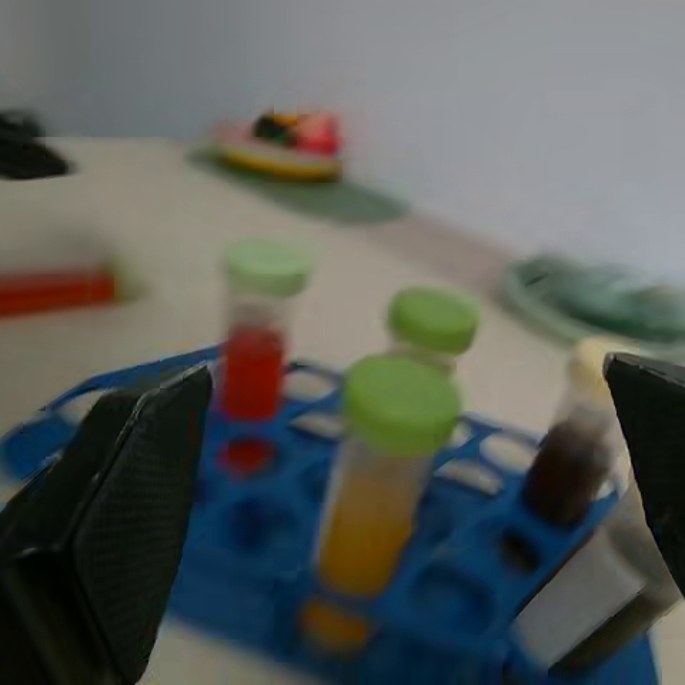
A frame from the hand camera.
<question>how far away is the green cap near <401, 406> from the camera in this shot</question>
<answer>0.154 meters</answer>
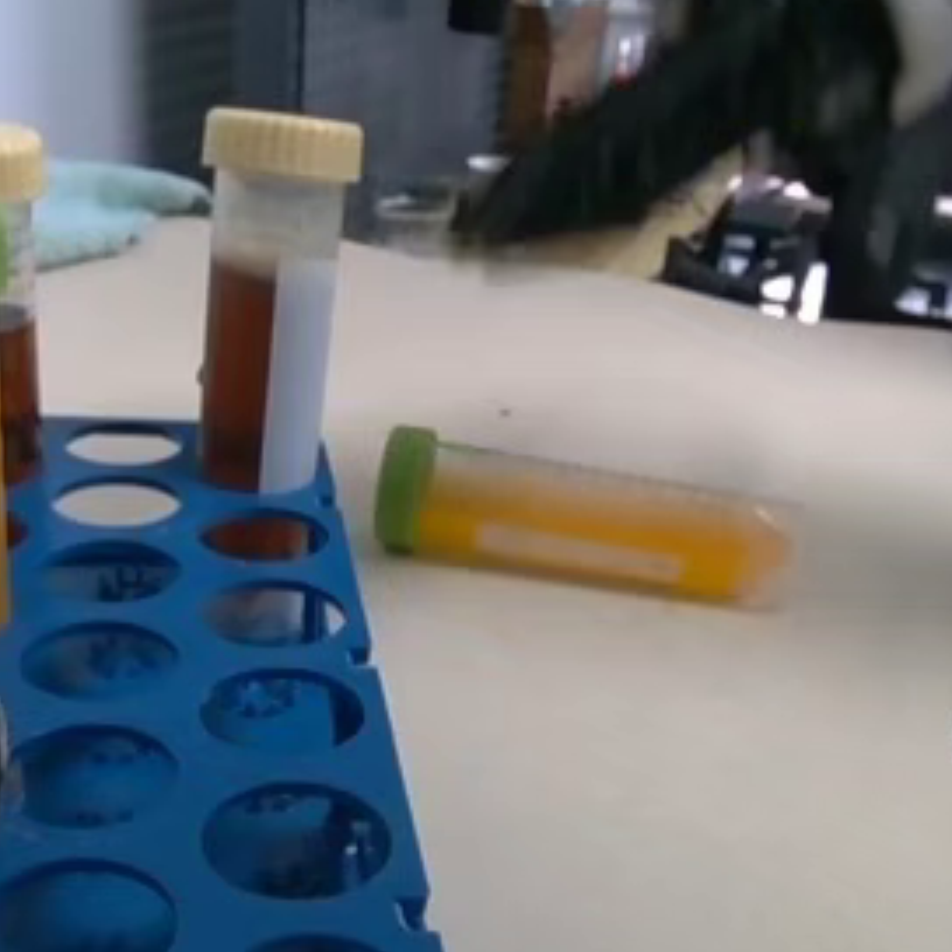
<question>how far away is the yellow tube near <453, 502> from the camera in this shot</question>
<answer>0.375 meters</answer>
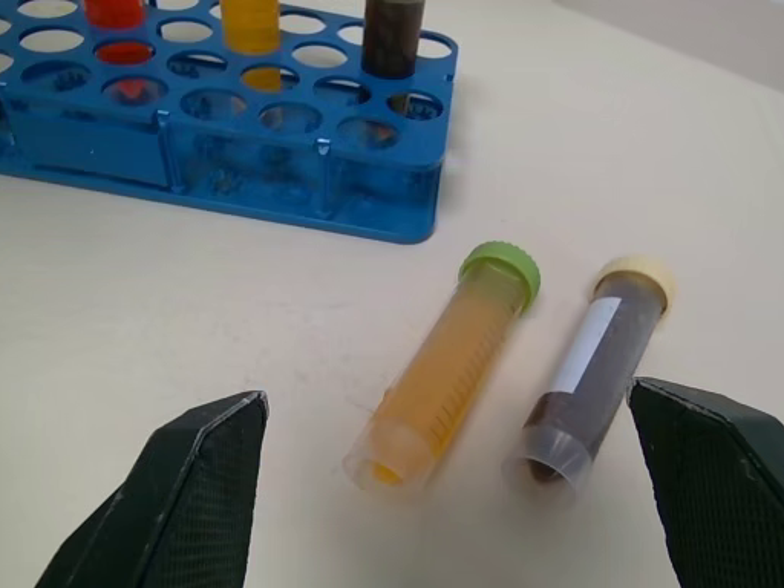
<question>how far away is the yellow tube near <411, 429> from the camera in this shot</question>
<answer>0.199 meters</answer>
